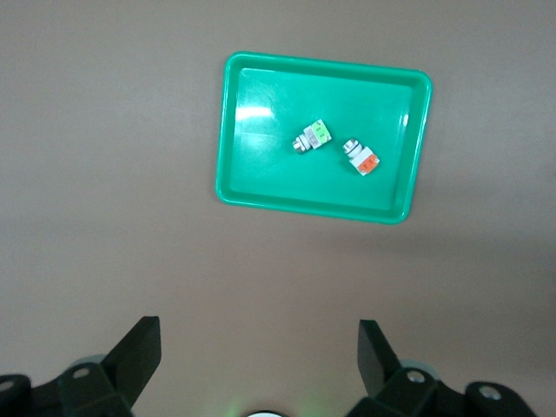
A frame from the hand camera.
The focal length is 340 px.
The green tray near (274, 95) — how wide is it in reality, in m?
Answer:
~0.336m
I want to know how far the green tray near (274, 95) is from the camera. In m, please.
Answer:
~0.572m
